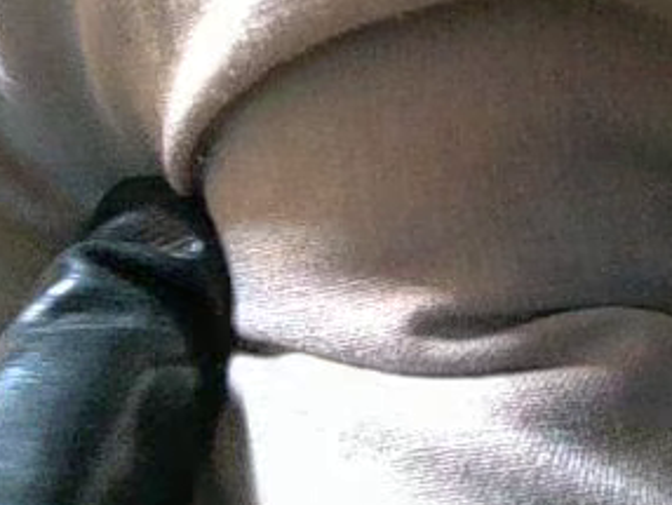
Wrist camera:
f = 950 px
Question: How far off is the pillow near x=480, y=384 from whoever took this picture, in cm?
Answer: 6.6 centimetres

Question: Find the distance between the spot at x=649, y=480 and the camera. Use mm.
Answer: 62 millimetres

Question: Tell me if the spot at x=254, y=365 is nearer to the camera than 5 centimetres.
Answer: no

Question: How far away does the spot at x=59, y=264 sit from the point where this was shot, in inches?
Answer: 3.2 inches

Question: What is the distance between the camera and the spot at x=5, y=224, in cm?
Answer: 9.4 centimetres

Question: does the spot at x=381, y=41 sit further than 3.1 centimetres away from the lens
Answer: yes

